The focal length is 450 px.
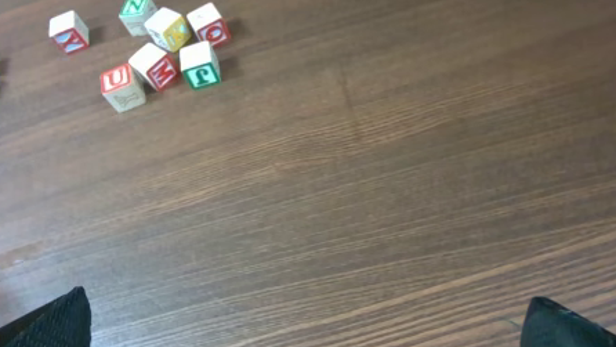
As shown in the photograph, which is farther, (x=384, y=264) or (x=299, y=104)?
(x=299, y=104)

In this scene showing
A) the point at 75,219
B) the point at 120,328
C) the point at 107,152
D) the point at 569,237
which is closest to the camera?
the point at 569,237

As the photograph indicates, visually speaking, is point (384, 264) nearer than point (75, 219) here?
Yes

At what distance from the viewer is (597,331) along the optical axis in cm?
7.6

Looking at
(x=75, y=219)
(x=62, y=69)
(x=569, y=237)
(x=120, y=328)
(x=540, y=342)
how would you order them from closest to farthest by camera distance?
(x=540, y=342)
(x=569, y=237)
(x=120, y=328)
(x=75, y=219)
(x=62, y=69)

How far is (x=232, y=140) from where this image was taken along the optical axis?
398mm

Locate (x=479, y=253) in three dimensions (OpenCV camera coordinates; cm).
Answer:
(11.7, 5.4, 30.7)

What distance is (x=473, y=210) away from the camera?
32.2 centimetres

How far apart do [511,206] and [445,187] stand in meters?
0.047

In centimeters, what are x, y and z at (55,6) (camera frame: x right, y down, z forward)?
(-32.6, -21.6, 56.5)

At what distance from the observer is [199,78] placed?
0.429m

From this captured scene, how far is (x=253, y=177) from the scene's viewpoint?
37.4 centimetres

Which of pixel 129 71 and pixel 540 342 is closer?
pixel 540 342

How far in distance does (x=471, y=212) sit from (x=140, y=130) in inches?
11.98

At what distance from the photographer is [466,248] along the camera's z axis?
0.311 meters

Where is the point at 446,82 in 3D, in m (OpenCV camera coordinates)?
(0.119, -0.079, 0.382)

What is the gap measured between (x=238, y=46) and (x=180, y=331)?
0.279 metres

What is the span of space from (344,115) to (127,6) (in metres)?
0.284

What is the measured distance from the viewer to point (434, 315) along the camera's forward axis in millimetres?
293

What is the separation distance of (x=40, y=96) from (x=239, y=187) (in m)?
0.277

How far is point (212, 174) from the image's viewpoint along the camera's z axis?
38.4cm

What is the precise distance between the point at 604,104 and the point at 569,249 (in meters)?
0.127

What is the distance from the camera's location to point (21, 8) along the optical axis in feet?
1.902
